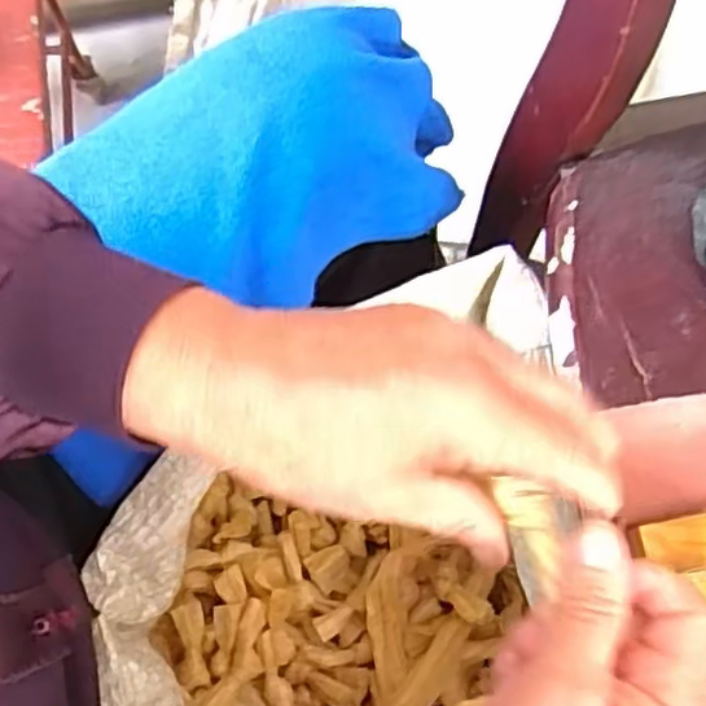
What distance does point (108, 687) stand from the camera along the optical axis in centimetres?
39.6

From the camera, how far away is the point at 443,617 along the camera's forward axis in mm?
525

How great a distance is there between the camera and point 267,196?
43.6 centimetres

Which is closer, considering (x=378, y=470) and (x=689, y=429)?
(x=378, y=470)

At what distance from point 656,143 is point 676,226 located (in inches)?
2.03

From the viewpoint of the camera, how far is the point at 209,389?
24.6 cm

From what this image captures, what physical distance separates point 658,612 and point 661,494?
0.116 m

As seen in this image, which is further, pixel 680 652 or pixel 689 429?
pixel 689 429

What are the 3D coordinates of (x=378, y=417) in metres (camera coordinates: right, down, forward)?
(0.008, 0.019, 0.238)

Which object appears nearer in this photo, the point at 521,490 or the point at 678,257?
the point at 521,490

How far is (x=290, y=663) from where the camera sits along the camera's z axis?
51.7 cm

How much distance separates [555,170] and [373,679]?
32.5cm

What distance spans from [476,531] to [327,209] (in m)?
0.235

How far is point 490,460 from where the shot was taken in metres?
0.243

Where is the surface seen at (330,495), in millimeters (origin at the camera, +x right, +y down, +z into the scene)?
(-7, 44, 252)

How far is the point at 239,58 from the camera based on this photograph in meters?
0.448

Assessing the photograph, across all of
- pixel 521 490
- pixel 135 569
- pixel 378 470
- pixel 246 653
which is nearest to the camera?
pixel 378 470

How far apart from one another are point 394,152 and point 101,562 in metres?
0.270

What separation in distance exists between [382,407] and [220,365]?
0.050m

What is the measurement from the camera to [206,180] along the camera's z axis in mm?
430

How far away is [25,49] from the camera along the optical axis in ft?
2.404

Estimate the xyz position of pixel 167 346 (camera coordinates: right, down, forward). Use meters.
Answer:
(-0.055, -0.001, 0.250)

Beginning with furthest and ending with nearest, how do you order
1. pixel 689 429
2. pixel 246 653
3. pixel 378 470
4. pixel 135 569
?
pixel 246 653
pixel 135 569
pixel 689 429
pixel 378 470
